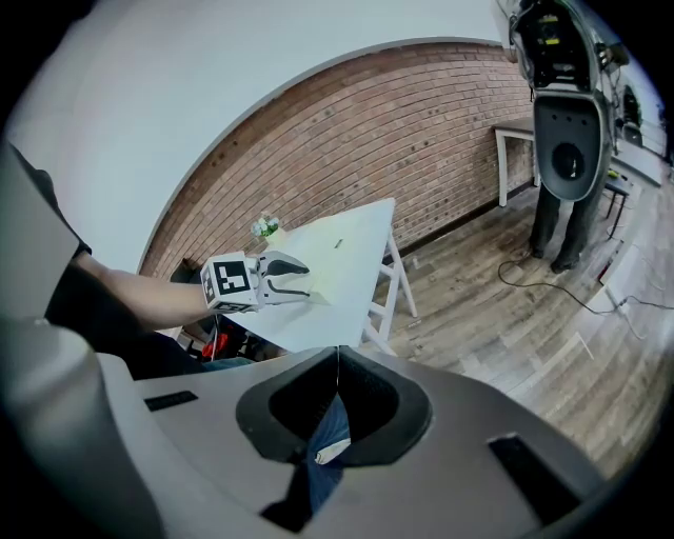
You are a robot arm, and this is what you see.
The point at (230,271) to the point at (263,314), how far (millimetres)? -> approx 326 millimetres
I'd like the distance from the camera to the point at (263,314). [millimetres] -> The camera is 500 millimetres from the point at (263,314).
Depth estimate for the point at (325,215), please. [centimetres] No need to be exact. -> About 108 centimetres from the camera.
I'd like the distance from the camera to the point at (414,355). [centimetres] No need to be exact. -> It's about 82 centimetres away.
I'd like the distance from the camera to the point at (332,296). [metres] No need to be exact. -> That's 0.37 metres.
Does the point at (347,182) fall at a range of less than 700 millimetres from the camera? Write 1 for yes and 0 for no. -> 0
